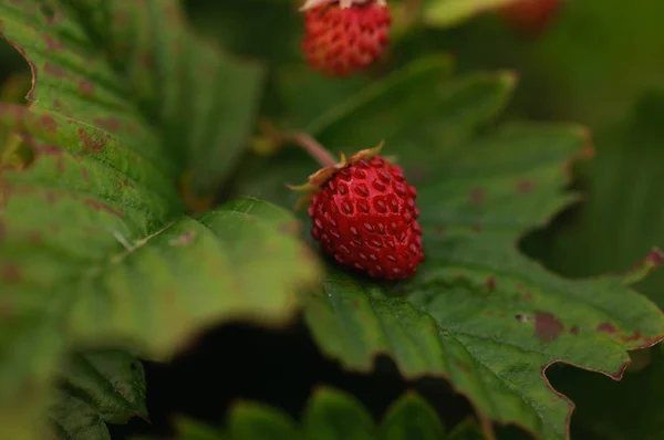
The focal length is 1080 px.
the ripe strawberry @ 367,216 ↔ point 341,7 distance	1.0 inches
range to the strawberry stem @ 299,142	5.1 inches
the strawberry calyx @ 330,174 → the strawberry stem @ 299,142 length	0.7 inches
distant one of point 219,16, the strawberry calyx @ 330,174	point 219,16
